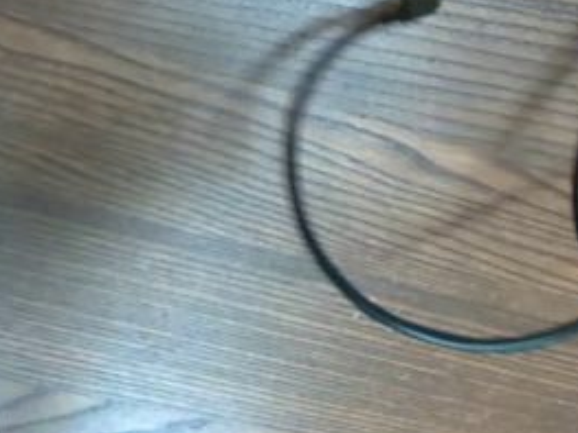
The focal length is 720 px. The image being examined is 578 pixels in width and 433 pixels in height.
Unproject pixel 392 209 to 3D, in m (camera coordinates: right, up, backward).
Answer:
(0.050, 0.004, -0.345)

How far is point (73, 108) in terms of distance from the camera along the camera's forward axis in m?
0.305

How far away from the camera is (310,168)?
0.331m

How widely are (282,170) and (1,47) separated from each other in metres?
0.132

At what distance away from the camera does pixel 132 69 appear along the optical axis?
0.304m

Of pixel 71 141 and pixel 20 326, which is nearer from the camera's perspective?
pixel 71 141

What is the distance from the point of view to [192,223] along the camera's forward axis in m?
0.329

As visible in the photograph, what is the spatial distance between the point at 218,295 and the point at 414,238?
3.88 inches

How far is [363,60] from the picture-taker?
321 millimetres

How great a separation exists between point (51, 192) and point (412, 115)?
167mm

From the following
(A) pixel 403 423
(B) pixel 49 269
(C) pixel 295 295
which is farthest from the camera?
(A) pixel 403 423

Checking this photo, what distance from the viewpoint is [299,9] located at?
309mm

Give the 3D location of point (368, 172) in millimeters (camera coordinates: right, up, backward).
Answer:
(37, 21, -337)

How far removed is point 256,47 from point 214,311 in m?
0.125

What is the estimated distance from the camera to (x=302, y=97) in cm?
32.1

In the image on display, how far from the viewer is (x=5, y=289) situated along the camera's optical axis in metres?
0.324

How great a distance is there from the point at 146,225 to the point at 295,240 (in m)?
0.070

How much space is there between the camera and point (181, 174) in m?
0.322

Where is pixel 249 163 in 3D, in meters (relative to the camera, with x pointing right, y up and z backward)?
(-0.018, 0.024, -0.326)

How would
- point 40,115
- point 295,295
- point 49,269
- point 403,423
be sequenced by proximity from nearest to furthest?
point 40,115 < point 49,269 < point 295,295 < point 403,423

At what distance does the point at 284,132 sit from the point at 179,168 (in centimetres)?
5.0

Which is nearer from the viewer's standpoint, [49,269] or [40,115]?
[40,115]
